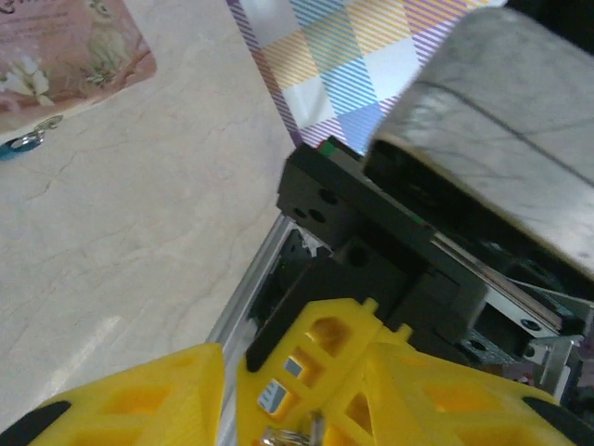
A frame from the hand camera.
The actual distance between the pink box near <65, 56> and the aluminium rail near <246, 297> is close to 354 mm.
The surface at <515, 194> and the surface at <356, 167> are 65 mm apart.
The pink box near <65, 56> has a depth from the camera of 256 mm.
Ranking the surface at <218, 302> and the surface at <63, 139> by depth, the farther comes out as the surface at <218, 302>.
Checking the aluminium rail near <246, 297> against the surface at <356, 167>, the farther from the camera turns out to be the aluminium rail near <246, 297>.
The camera sees the surface at <287, 345> at a depth of 100 mm.
In this photo, of the surface at <191, 137> and the surface at <418, 227>, the one closer to the camera is the surface at <418, 227>.
